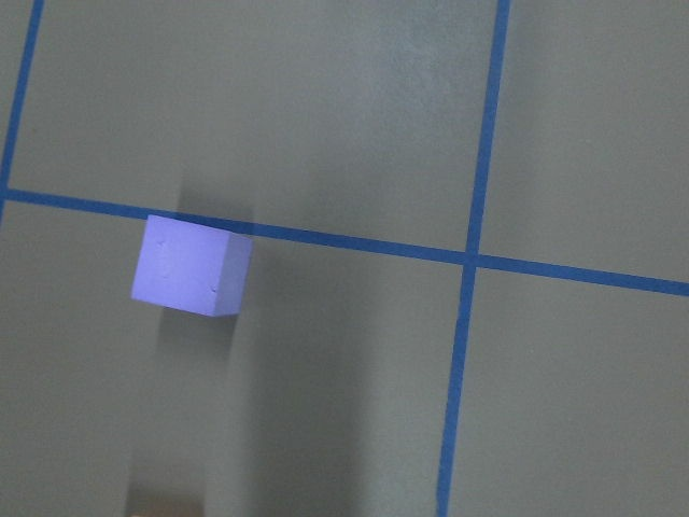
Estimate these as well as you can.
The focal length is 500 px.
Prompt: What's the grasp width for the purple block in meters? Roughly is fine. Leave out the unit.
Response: 0.08

